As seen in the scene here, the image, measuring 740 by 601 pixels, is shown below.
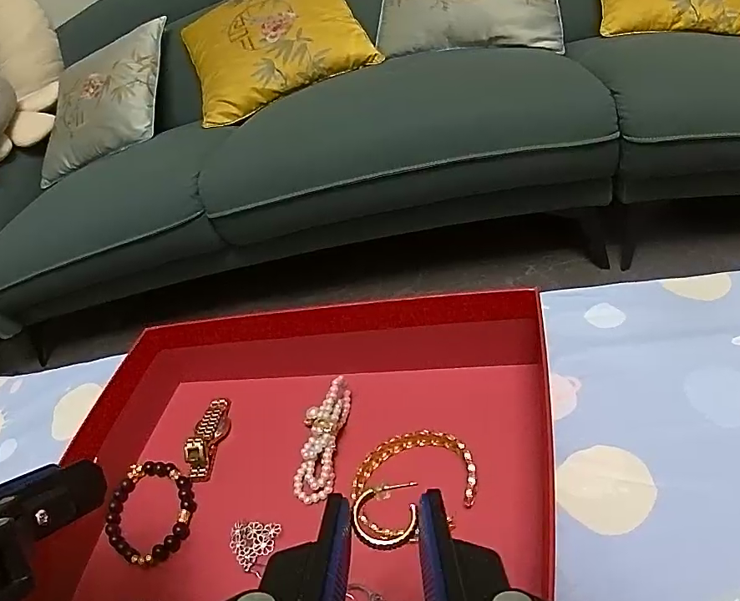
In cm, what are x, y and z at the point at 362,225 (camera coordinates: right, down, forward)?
(-1.2, -12.7, 86.3)

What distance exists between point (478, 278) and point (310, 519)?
83.3 cm

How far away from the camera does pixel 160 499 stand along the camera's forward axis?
0.823ft

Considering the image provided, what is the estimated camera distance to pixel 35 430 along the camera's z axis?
33.9 cm

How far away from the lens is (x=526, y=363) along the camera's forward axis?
0.262 m

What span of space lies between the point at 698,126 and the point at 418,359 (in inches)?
27.36

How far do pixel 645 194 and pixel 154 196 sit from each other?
87.0cm

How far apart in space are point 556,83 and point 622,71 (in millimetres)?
134

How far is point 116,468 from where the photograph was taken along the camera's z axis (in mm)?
261

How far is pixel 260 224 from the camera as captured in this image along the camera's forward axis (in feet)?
2.814

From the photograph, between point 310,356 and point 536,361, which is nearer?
point 536,361

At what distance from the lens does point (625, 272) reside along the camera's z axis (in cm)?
90.3

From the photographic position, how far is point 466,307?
251mm

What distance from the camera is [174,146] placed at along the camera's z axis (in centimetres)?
99.1

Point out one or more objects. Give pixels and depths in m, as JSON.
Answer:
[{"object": "red tray", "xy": [331, 328], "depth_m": 0.275}]

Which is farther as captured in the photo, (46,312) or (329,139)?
(46,312)

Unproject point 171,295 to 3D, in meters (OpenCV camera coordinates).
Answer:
(-0.530, -0.025, 1.308)

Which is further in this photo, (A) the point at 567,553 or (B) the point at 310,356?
(B) the point at 310,356
